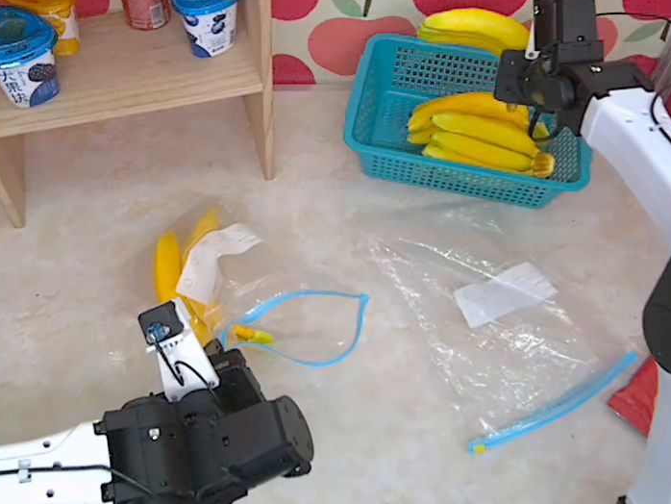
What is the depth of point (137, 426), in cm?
53.7
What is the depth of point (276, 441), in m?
0.55
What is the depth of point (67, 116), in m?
0.92
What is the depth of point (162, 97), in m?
0.94
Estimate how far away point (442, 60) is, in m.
1.17
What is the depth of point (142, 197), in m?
1.09
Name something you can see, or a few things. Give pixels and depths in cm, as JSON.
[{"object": "yellow yogurt cup", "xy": [56, 4], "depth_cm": 90.5}, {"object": "wooden shelf", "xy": [118, 75], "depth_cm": 97.4}]
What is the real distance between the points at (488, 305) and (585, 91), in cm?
34.8
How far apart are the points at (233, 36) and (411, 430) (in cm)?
56.4
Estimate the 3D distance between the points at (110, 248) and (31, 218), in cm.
14.0
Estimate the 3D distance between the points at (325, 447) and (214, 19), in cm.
55.6
